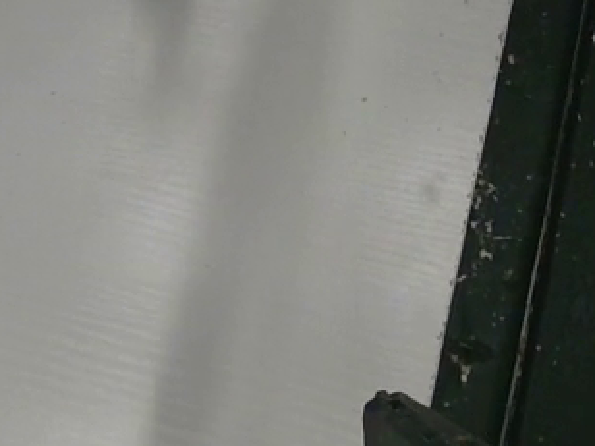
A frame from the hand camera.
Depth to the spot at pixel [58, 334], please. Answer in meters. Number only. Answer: 0.298
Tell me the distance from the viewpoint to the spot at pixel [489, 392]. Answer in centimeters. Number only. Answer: 31.1
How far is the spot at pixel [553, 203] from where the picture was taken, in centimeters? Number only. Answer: 33.4
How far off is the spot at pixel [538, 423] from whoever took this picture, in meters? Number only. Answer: 0.309
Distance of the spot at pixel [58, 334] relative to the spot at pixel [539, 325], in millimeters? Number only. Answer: 197
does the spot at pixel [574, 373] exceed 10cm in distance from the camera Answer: Yes
